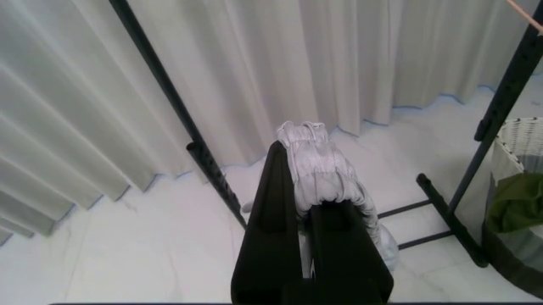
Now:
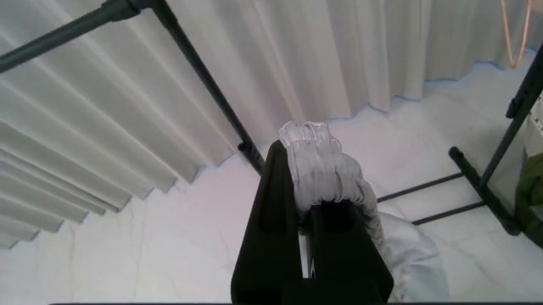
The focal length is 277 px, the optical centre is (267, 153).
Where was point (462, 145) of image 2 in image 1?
[429, 172]
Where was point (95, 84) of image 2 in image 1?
[35, 74]
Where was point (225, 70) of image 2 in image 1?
[189, 75]
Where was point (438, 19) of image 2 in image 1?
[407, 46]
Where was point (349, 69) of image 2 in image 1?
[320, 87]
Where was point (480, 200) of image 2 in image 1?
[448, 229]
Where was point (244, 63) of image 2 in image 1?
[211, 70]
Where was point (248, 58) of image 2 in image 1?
[215, 64]
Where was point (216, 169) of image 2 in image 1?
[174, 181]
